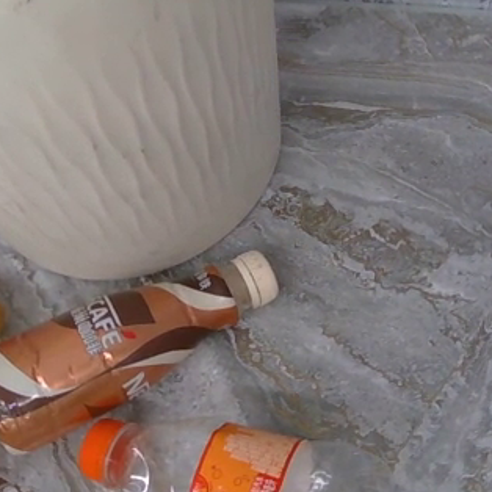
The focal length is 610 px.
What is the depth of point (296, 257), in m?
0.389
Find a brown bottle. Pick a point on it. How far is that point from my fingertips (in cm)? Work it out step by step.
Where the fingertips would meet: pixel (283, 398), depth ≈ 9.3 cm
Brown bottle: pixel (46, 381), depth ≈ 30.1 cm
Forward = object depth - fingertip depth = 30.1 - 9.3 = 20.8 cm
Right of the fingertips ≈ -11.5 cm
Down from the fingertips ≈ 7.1 cm
Total distance = √(forward² + right² + down²) = √(20.8² + (-11.5)² + 7.1²) = 24.8 cm
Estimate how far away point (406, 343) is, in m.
0.351
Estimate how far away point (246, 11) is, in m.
0.294
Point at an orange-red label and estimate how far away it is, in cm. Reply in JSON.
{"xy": [245, 463], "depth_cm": 27.7}
